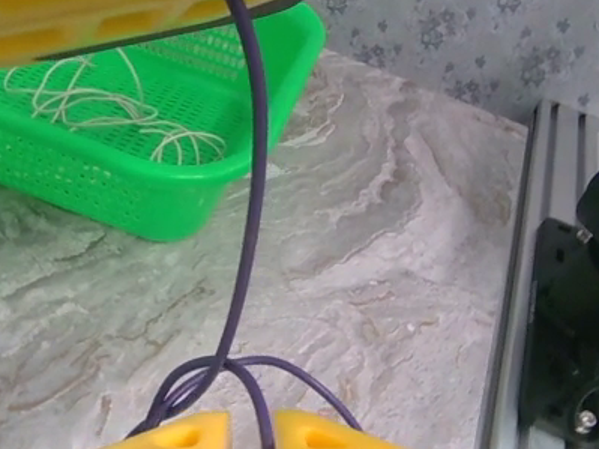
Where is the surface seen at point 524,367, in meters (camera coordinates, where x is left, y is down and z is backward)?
(-0.147, 0.094, -0.401)

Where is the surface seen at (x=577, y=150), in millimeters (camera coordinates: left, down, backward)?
(-276, -74, -614)

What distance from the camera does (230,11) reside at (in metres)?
0.070

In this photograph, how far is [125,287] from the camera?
0.371 meters

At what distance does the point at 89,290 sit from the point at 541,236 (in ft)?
1.165

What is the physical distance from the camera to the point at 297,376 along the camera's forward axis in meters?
0.352

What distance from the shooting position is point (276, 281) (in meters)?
0.406

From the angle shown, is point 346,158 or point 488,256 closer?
point 488,256

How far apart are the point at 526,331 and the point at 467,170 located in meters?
0.172

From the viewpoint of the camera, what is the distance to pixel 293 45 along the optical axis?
479mm

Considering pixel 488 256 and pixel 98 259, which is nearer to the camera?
pixel 98 259

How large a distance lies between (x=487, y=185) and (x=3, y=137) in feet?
1.303

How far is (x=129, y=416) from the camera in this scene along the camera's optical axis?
0.315 metres

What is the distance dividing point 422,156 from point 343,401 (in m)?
0.268

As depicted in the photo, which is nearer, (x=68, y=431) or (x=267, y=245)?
(x=68, y=431)

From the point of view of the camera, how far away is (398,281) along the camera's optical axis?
433mm

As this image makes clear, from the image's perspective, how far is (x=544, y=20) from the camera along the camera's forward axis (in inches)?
24.55

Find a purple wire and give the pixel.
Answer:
(258, 162)
